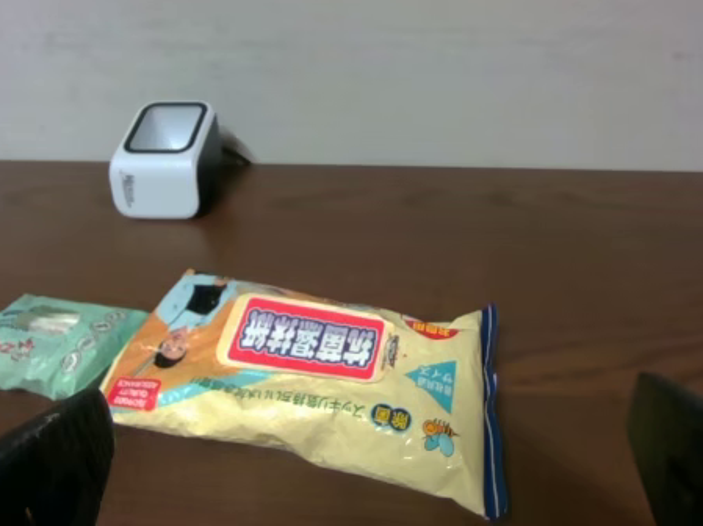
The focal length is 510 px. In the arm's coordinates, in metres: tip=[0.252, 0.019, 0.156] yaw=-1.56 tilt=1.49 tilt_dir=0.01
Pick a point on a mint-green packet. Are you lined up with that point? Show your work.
Mint-green packet: pixel (43, 346)
Spot straight below the gripper: below the image
Error right in the image ≈ -0.194 m
Error up in the image ≈ 0.168 m
Image right, in the arm's axes = (cos(yaw), sin(yaw)) = (cos(-1.56), sin(-1.56)) = (0.011, -1.000)
Image up, in the arm's axes = (-sin(yaw), cos(yaw)) = (1.000, 0.011)
Move = error right * image right + error up * image up = -0.194 * (0.011, -1.000) + 0.168 * (1.000, 0.011) = (0.166, 0.196) m
New position = tip + move = (0.252, 0.019) + (0.166, 0.196) = (0.418, 0.215) m
Distance to move = sqrt(0.166^2 + 0.196^2) = 0.257 m
Lined up (within 0.02 m)? 0.257 >= 0.02, so no
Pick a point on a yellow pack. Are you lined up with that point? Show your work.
Yellow pack: pixel (259, 363)
Spot straight below the gripper: below the image
Error right in the image ≈ -0.056 m
Error up in the image ≈ 0.139 m
Image right, in the arm's axes = (cos(yaw), sin(yaw)) = (cos(-1.56), sin(-1.56)) = (0.011, -1.000)
Image up, in the arm's axes = (-sin(yaw), cos(yaw)) = (1.000, 0.011)
Move = error right * image right + error up * image up = -0.056 * (0.011, -1.000) + 0.139 * (1.000, 0.011) = (0.138, 0.058) m
New position = tip + move = (0.252, 0.019) + (0.138, 0.058) = (0.390, 0.077) m
Distance to move = sqrt(0.138^2 + 0.058^2) = 0.150 m
Lined up (within 0.02 m)? 0.150 >= 0.02, so no
